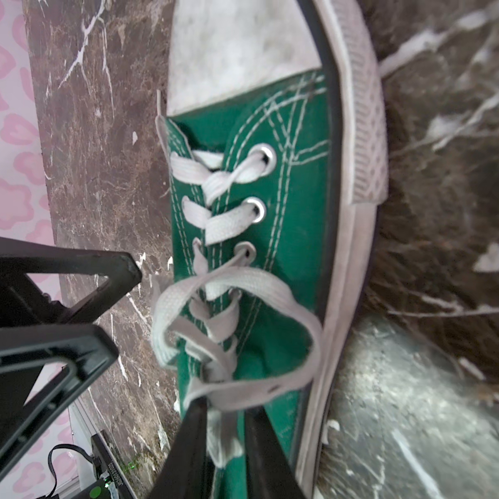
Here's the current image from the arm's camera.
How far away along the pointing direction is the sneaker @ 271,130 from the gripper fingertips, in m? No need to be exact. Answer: 0.03 meters in the pointing direction.
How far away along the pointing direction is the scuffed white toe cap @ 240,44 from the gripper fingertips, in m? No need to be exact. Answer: 0.04 meters in the pointing direction.
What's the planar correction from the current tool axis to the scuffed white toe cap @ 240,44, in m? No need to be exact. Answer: Go 0.01 meters to the right and 0.10 meters up.
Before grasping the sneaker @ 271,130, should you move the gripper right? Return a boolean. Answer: true
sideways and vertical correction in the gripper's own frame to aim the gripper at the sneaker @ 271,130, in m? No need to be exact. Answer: The in-plane displacement from the gripper axis to the sneaker @ 271,130 amounts to 0.02 meters to the right and 0.08 meters up.
